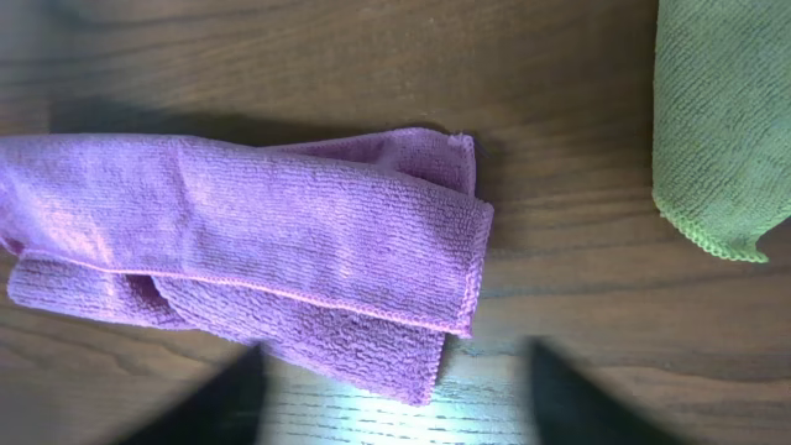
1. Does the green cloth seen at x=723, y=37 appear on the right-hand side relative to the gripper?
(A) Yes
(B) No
A
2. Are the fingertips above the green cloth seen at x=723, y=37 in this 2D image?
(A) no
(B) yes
A
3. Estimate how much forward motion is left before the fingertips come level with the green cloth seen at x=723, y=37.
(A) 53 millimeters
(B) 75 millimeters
B
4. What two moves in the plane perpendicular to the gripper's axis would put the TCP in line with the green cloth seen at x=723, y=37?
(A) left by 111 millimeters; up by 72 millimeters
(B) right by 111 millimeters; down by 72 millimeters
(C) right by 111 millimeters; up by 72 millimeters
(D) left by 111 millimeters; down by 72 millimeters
C
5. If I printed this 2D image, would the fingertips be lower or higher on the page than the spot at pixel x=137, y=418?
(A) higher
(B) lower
A
